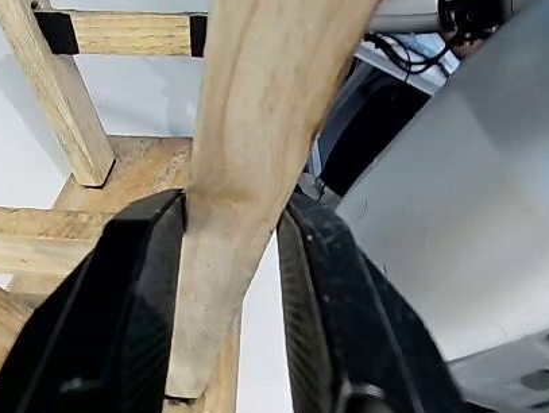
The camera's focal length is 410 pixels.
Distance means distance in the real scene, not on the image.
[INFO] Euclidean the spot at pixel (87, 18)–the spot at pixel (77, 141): 8.2 cm.
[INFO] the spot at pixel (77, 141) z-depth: 25.2 cm.
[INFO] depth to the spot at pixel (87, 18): 19.9 cm.
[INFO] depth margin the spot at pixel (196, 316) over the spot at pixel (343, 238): 5.4 cm.
